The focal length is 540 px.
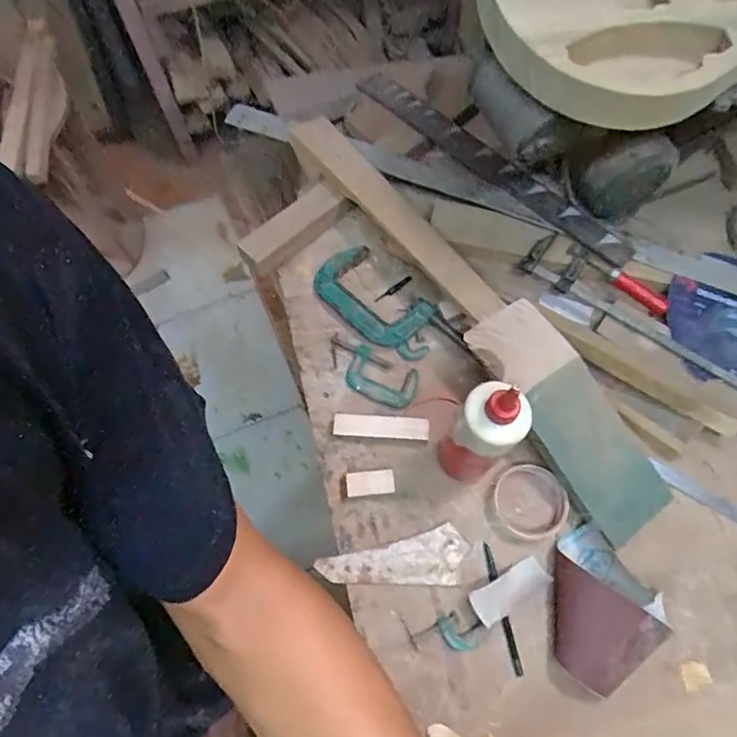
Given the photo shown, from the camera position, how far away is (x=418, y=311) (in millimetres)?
750

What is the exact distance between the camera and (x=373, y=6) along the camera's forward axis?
1396mm

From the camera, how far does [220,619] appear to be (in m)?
0.309

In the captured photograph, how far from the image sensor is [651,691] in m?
0.578

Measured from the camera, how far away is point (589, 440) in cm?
65.8

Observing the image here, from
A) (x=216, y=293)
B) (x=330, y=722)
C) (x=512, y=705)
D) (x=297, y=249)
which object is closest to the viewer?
(x=330, y=722)

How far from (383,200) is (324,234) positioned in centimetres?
11.6

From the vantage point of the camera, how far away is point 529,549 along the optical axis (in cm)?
62.9

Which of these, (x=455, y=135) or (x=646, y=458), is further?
(x=455, y=135)

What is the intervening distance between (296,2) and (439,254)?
3.353 feet

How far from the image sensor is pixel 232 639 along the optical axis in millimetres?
311

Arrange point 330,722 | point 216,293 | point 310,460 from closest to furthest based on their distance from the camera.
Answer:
point 330,722 < point 310,460 < point 216,293

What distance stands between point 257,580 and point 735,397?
0.655m

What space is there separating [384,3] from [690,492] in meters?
1.413

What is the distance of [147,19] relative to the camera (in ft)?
4.104

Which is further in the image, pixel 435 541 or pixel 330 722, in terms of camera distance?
pixel 435 541

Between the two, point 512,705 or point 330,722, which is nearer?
point 330,722

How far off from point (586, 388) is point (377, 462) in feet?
0.903

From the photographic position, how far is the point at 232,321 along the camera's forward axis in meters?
1.545

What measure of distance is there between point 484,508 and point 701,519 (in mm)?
265

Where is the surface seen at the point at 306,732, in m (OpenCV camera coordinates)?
(-0.035, 0.205, 0.303)

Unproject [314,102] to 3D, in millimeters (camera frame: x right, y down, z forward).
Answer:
(-140, -698, 1409)

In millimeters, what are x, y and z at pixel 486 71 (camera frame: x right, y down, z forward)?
(130, -328, 593)
